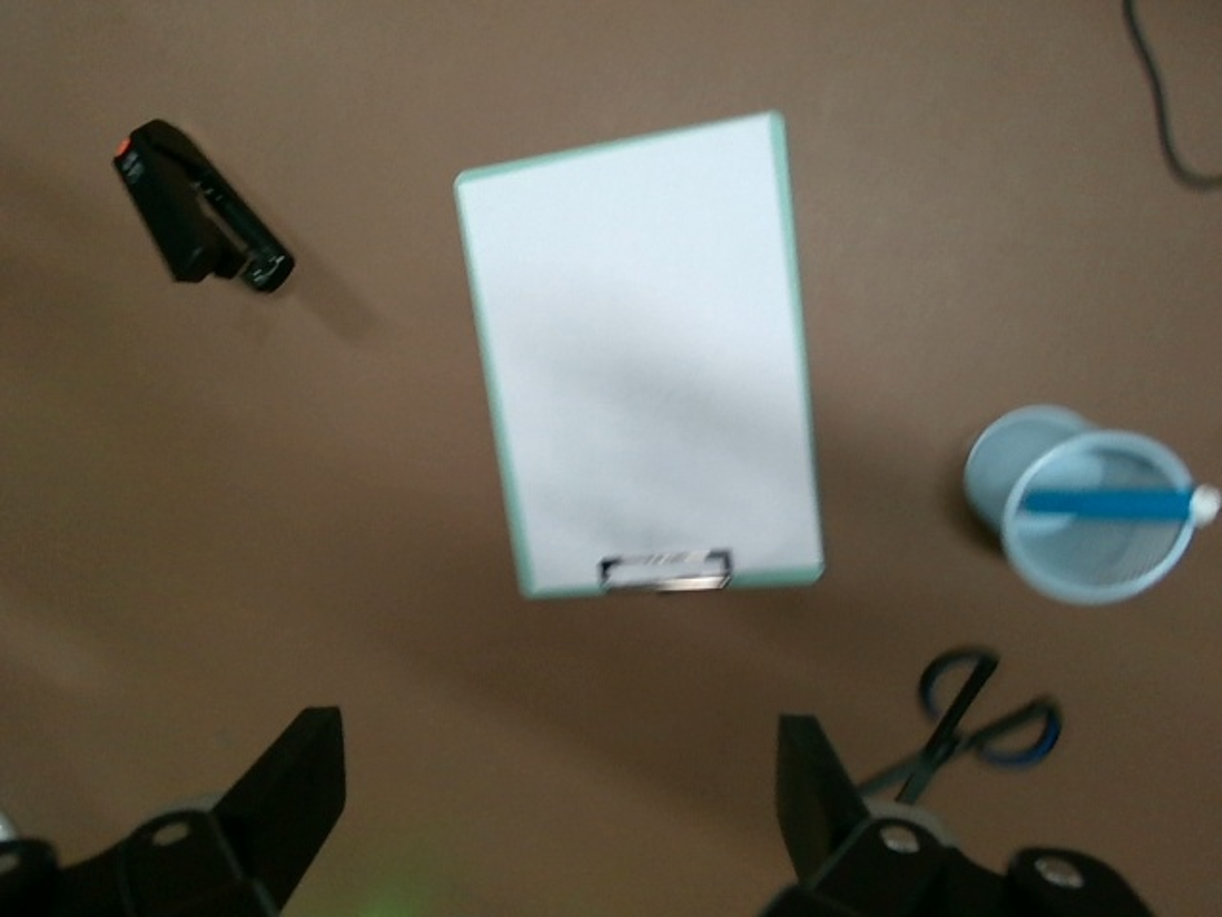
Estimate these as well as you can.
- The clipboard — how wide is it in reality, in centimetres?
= 22.4
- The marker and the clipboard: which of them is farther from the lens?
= clipboard
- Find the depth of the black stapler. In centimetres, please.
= 49.2
